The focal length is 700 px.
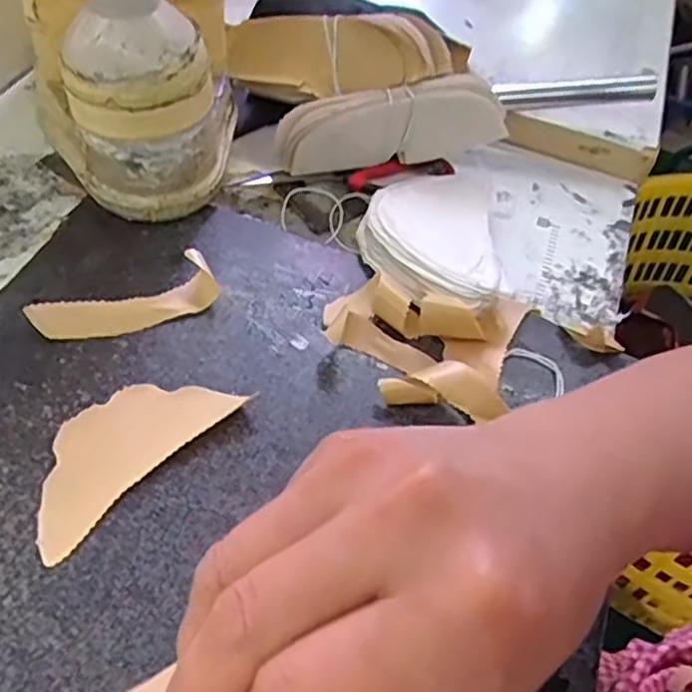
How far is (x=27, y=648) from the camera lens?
0.32 meters

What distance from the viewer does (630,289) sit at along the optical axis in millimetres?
1072

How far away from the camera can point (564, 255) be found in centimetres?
54.4

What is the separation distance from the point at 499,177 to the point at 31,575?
1.488 feet

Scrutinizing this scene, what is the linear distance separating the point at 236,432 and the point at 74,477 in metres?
0.09

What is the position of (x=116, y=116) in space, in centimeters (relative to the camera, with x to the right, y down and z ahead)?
(-14.2, -14.2, 43.1)

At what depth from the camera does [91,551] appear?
1.141 ft

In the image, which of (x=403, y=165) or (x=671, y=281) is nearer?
(x=403, y=165)

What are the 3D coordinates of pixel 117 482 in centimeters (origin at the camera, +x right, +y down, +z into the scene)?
(-12.1, 7.2, 36.8)

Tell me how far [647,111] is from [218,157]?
367mm

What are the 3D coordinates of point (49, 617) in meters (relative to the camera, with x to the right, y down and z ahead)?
(-0.140, 0.128, 0.327)

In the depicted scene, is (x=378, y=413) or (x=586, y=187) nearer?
(x=378, y=413)

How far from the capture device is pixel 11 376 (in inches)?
15.83

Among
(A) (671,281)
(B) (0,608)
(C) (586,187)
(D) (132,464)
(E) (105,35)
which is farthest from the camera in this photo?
(A) (671,281)

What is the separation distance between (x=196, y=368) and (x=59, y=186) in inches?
8.44

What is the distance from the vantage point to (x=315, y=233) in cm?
53.3

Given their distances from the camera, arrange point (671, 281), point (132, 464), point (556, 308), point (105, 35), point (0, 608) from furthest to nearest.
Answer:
1. point (671, 281)
2. point (556, 308)
3. point (105, 35)
4. point (132, 464)
5. point (0, 608)

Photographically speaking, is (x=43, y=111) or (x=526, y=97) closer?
(x=43, y=111)

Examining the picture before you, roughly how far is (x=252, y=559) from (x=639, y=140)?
22.55 inches

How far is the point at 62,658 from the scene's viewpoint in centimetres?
31.7

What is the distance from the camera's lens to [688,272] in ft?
3.44

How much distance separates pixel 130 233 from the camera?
0.49 metres

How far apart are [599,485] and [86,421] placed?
0.28 meters
